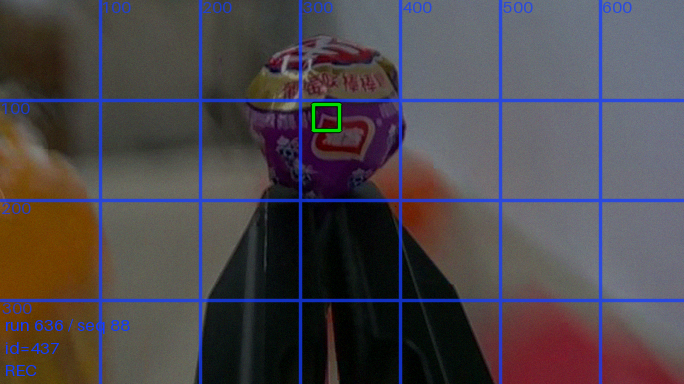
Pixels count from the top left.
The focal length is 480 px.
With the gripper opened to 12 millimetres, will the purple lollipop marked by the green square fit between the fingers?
no
